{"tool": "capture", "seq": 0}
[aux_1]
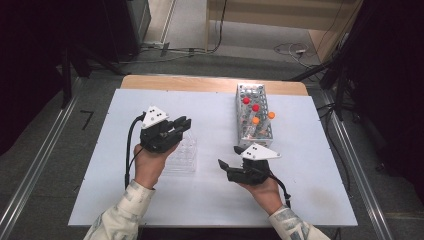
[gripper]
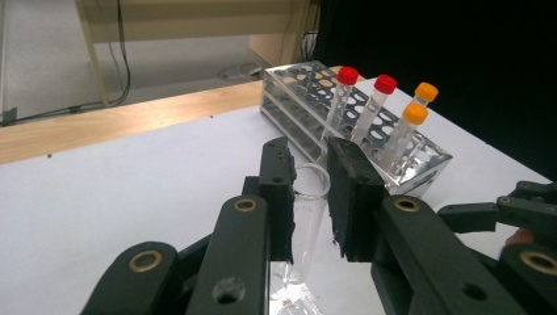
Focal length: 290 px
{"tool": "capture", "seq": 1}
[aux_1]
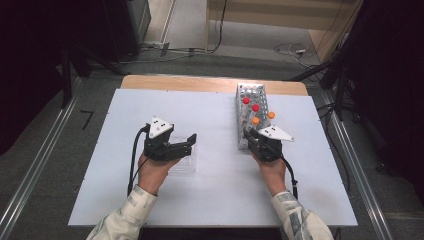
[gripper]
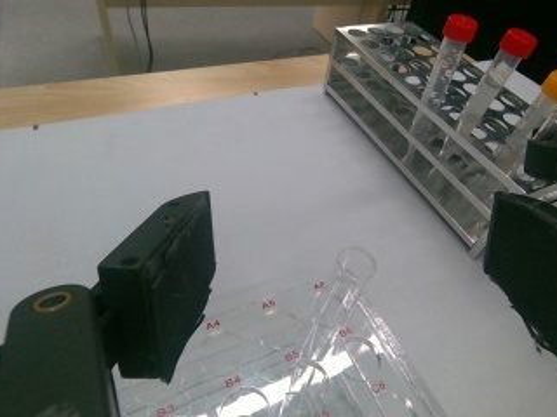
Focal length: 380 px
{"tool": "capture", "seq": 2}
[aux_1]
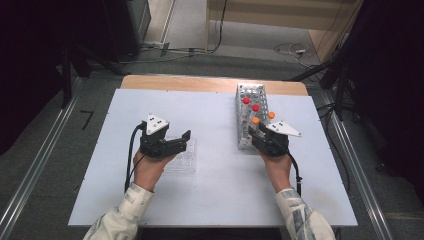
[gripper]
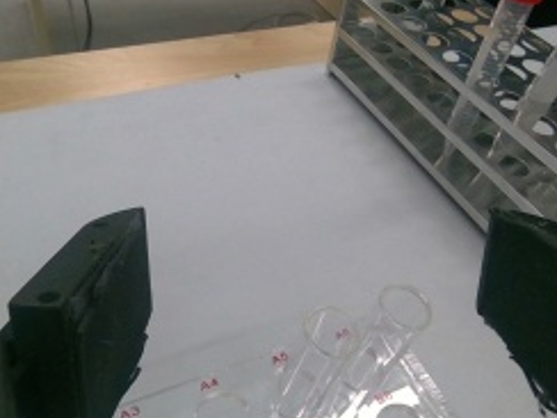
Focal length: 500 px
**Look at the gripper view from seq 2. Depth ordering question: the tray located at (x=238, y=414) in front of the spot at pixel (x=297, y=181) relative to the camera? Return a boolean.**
true

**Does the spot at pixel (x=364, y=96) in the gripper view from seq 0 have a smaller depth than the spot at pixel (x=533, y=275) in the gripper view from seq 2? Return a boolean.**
false

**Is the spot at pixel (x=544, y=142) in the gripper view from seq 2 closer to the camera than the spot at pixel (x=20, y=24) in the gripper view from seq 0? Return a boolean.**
true

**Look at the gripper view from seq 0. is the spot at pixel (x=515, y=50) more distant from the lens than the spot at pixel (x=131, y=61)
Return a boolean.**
false

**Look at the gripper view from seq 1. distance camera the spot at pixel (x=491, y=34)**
1.12 m

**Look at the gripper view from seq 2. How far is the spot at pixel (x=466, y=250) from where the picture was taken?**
0.30 m

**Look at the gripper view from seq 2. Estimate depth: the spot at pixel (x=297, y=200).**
0.31 m

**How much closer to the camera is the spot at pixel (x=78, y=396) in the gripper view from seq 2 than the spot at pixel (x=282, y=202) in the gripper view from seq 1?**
0.23 m

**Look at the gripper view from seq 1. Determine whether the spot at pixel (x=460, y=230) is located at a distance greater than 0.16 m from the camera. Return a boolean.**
true

